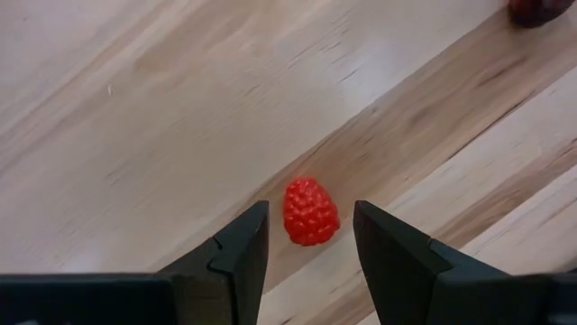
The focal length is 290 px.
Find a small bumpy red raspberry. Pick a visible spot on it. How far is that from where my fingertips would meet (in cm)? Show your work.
Where the fingertips would meet: at (317, 216), depth ~ 11.0 cm
Small bumpy red raspberry: at (309, 208), depth ~ 11.7 cm
Ahead = object depth - fingertip depth = 11.7 - 11.0 = 0.7 cm
Right of the fingertips ~ -0.2 cm
Down from the fingertips ~ -0.2 cm
Total distance = sqrt(ahead**2 + right**2 + down**2) = sqrt(0.7**2 + (-0.2)**2 + (-0.2)**2) = 0.8 cm
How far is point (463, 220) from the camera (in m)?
0.148
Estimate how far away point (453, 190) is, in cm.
14.4
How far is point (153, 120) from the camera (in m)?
0.122
